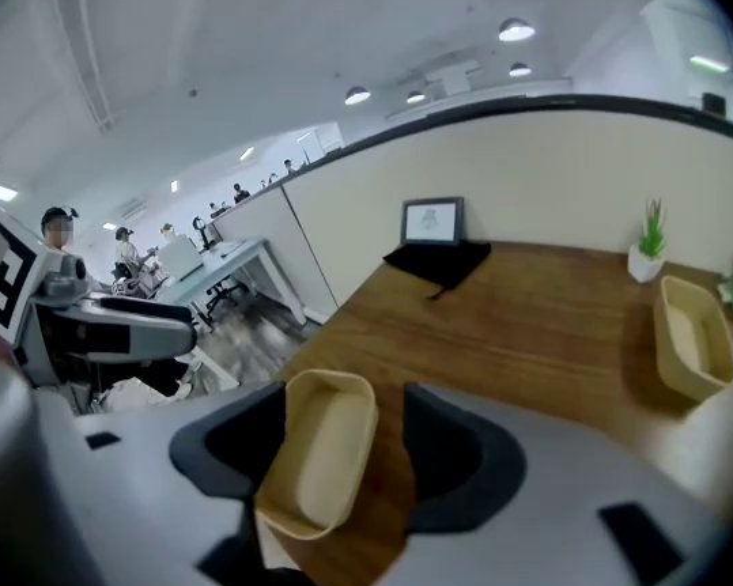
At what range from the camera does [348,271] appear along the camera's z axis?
840 millimetres

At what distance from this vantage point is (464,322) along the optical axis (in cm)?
28.4

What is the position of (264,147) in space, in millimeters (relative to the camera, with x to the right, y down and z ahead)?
(-2527, -3703, 4122)

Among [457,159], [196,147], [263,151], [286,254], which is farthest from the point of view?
[263,151]

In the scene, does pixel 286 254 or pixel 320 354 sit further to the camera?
pixel 286 254

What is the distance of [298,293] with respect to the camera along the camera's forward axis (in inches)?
56.63

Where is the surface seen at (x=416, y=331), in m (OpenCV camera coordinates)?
(0.075, 0.056, 0.301)

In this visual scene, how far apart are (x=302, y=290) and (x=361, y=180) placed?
97.0cm

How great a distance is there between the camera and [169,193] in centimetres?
307.1

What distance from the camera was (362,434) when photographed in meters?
0.198

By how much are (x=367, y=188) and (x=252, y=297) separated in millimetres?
2324

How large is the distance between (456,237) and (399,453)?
1.336ft

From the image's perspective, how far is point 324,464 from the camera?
180 mm

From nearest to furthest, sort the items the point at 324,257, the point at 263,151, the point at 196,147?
the point at 324,257 < the point at 196,147 < the point at 263,151

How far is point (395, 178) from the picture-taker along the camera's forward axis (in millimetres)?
468

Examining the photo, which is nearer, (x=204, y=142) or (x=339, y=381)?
(x=339, y=381)

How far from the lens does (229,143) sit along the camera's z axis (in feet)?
8.788

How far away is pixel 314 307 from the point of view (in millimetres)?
1428

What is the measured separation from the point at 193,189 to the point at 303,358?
18.182ft

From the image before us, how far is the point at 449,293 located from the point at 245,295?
272.6cm

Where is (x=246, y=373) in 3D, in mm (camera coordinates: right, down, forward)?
(-915, 637, 1390)

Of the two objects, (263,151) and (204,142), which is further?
(263,151)

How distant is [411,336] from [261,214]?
109.4cm
